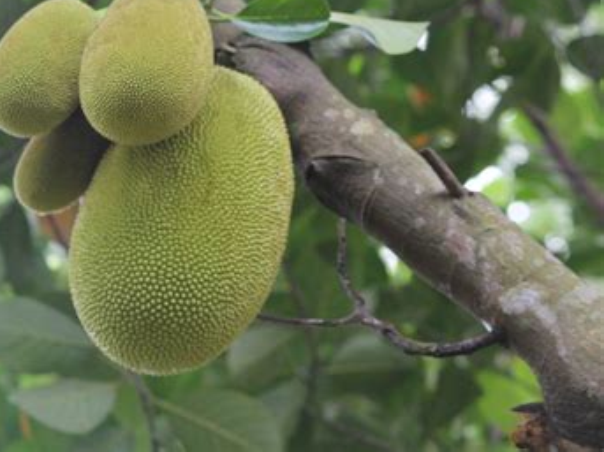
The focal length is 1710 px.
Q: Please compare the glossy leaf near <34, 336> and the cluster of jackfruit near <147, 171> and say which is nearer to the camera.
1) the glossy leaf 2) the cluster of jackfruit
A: 2)
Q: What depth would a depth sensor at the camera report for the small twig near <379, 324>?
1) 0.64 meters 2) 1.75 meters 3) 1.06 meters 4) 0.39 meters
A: 2)
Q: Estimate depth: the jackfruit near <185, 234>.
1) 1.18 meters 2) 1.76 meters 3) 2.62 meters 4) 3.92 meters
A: 2)
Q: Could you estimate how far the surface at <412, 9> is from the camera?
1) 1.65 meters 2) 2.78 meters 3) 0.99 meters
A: 2)
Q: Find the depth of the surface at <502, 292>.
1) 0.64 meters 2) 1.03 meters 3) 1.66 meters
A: 3)
